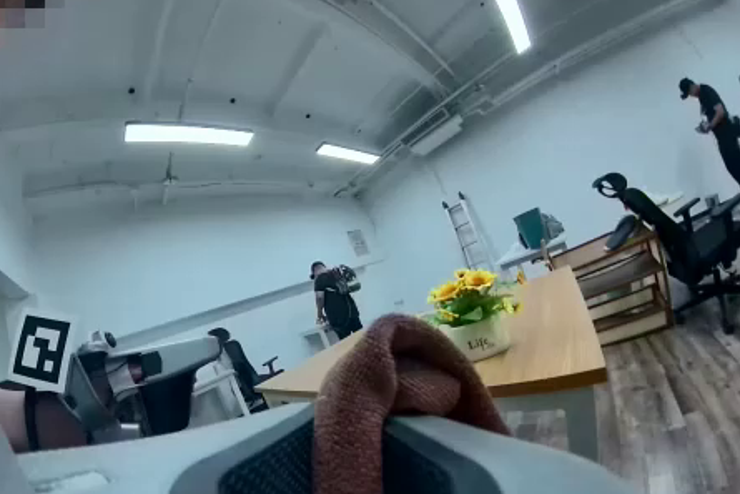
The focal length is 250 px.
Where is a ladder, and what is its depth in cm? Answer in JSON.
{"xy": [476, 251], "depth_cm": 409.4}
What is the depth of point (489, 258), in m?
3.91
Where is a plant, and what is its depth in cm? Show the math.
Location: (468, 300)
Endpoints: (466, 269), (478, 320)
Size in pixels = sqrt((478 - 466)^2 + (320 - 269)^2) = 52 px
Real size: about 10.4 cm
Distance = focal length * real size / size in pixels = 250 * 10.4 / 52 = 50.0 cm
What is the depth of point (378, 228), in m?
5.49
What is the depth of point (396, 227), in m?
5.15
